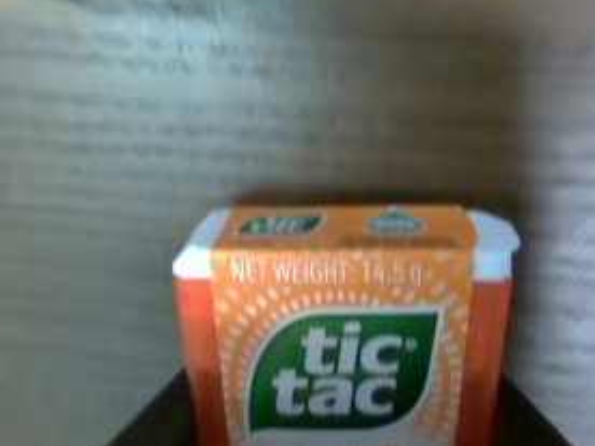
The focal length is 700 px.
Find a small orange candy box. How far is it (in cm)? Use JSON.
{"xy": [341, 298], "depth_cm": 7.6}
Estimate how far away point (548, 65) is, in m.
0.094
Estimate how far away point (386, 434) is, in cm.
8.0
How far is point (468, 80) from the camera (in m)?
0.095
